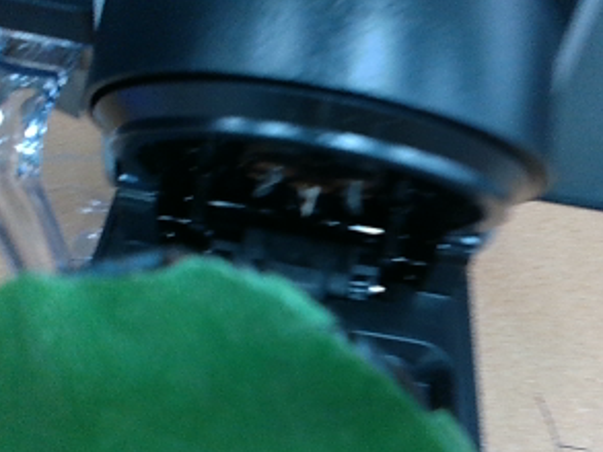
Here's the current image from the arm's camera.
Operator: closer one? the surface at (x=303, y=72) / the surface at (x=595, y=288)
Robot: the surface at (x=303, y=72)
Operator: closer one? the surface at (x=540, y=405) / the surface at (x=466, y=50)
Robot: the surface at (x=466, y=50)
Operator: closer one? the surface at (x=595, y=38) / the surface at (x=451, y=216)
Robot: the surface at (x=451, y=216)
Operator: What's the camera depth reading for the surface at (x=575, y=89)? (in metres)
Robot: about 0.515m
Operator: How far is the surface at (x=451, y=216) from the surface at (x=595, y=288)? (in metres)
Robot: about 0.431m
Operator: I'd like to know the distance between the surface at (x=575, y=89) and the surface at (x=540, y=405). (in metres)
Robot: about 0.256m
